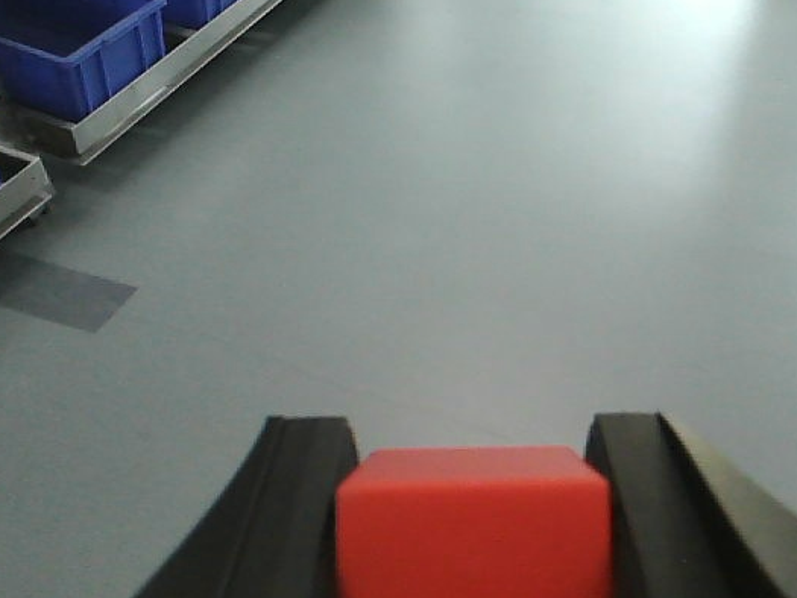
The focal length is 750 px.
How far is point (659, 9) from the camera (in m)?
2.497
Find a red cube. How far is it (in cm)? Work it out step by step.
Position in the image: (472, 548)
Opposite edges: (337, 548), (611, 548)
Span in the image = 611 - 337 = 274 px
Actual span ~ 3.6 cm
Distance = focal length * actual span / span in the image = 750 * 3.6 / 274 = 9.9 cm
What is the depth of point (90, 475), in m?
1.252
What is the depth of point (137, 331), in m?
1.487
